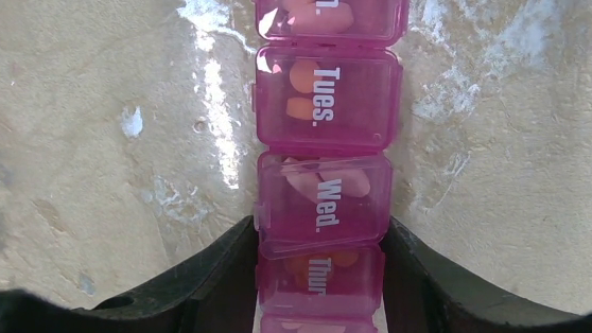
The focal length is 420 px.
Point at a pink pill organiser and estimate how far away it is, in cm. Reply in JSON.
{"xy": [328, 99], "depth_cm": 11.3}
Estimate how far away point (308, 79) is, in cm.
11.1
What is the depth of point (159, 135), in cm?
14.1
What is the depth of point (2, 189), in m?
0.15
